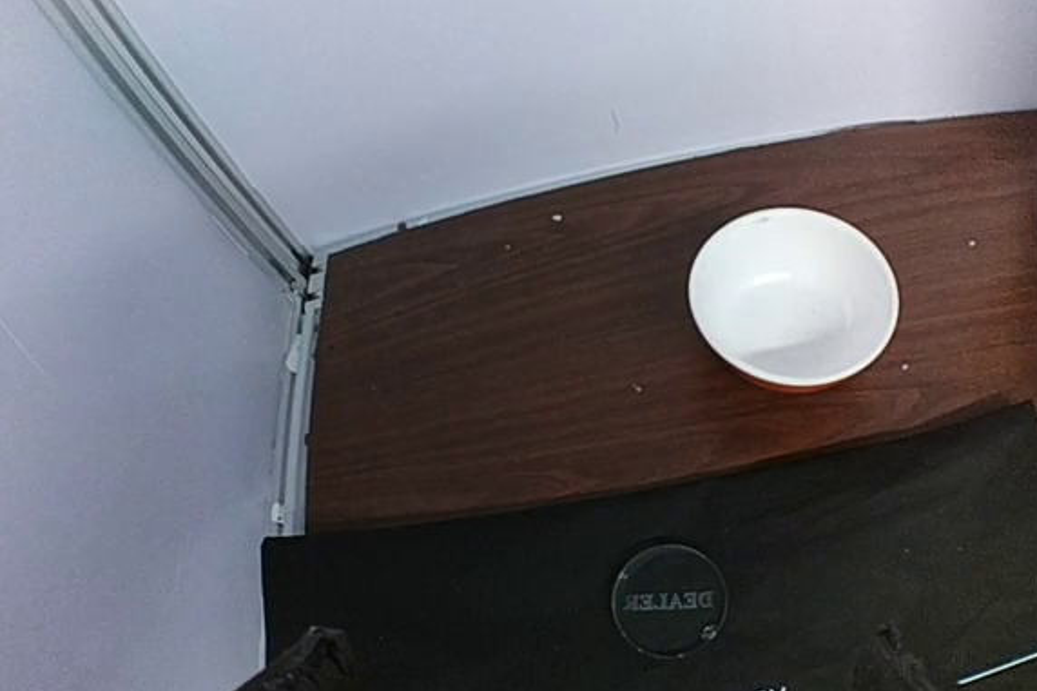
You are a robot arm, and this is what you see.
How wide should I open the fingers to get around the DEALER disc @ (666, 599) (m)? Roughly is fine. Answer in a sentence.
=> The span of the DEALER disc @ (666, 599) from edge to edge is 0.06 m.
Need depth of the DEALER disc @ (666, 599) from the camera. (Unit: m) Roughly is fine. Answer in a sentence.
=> From where the picture was taken, the DEALER disc @ (666, 599) is about 0.30 m away.
